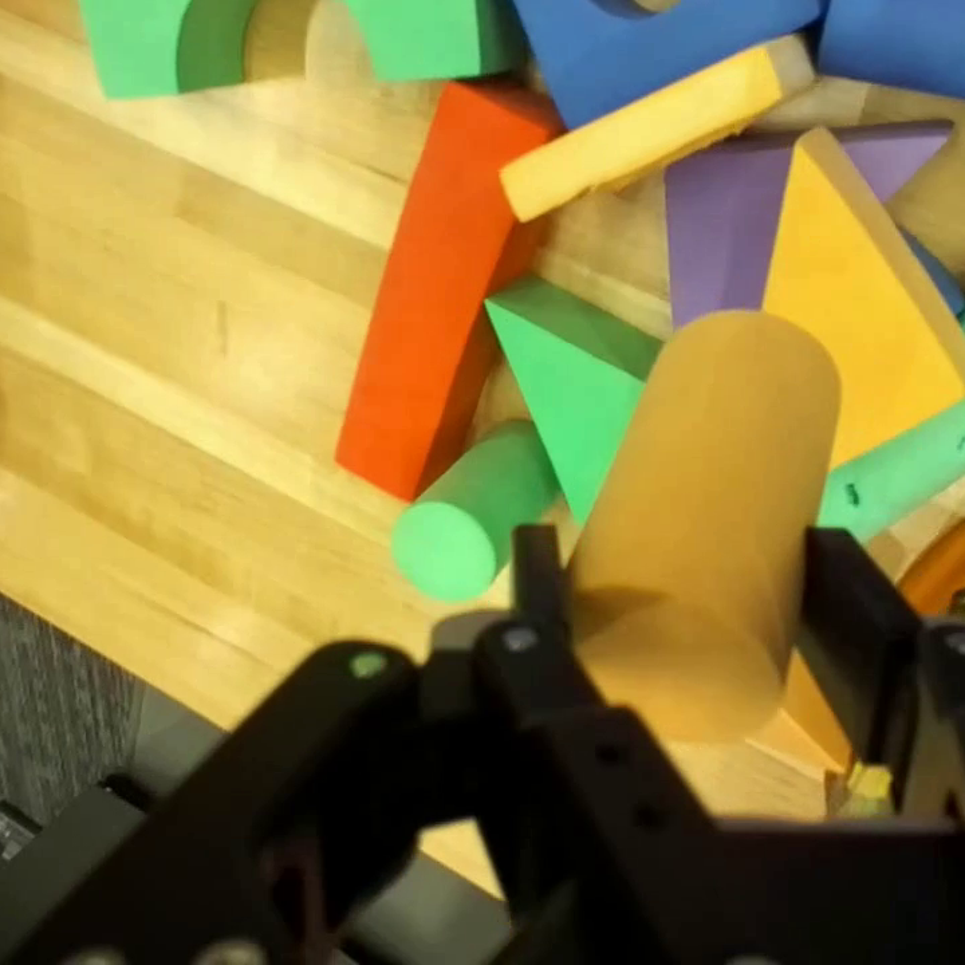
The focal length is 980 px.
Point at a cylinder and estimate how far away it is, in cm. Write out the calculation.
Position in the image: (685, 567)
Endpoints: (595, 503), (803, 542)
Apparent size = sqrt((803 - 595)^2 + (542 - 503)^2) = 212 px
Physical size: about 3.5 cm
Distance from the camera = focal length * physical size / apparent size = 980 * 3.5 / 212 = 16.2 cm
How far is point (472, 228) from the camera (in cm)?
31.4
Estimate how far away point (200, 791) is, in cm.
9.4
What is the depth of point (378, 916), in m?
2.38
